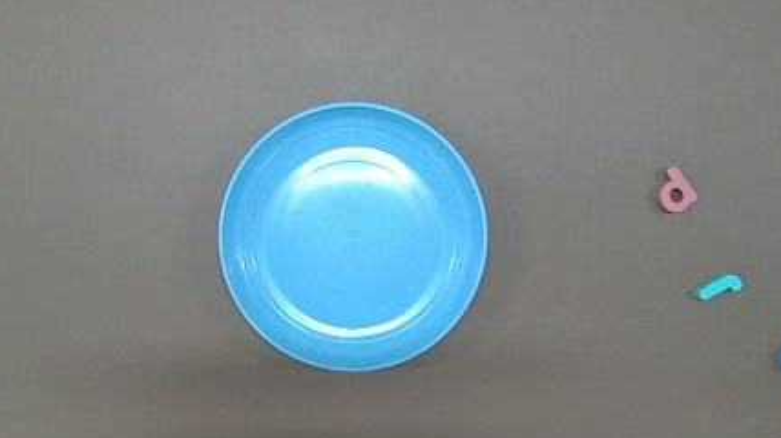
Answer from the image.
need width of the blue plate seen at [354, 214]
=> Probably around 196 mm.
